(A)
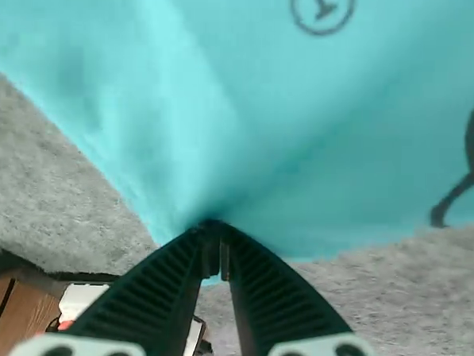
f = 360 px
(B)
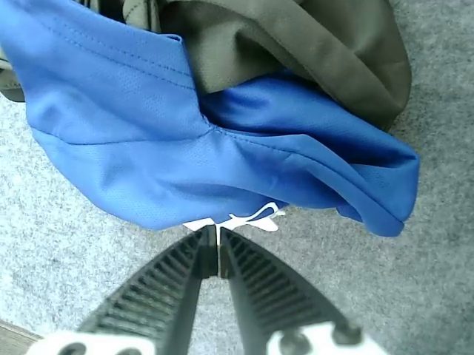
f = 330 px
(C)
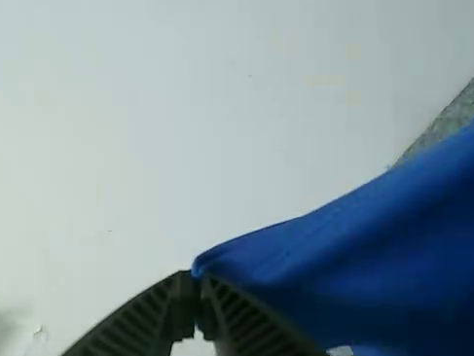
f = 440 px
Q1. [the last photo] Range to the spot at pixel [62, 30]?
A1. 359 mm

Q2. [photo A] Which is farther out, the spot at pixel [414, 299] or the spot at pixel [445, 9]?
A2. The spot at pixel [414, 299]

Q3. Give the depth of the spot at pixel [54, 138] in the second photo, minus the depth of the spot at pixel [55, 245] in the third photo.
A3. -229 mm

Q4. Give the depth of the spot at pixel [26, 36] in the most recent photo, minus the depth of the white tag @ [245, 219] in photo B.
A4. 168 mm

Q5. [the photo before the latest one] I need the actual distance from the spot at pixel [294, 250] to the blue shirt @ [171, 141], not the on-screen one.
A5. 144 mm

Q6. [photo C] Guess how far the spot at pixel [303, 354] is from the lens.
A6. 91 mm

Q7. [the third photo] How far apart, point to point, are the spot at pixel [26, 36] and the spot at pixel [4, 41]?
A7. 19 mm

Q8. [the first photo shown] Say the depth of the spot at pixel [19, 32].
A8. 105 mm

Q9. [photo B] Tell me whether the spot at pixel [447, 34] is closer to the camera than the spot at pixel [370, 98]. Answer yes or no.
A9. No

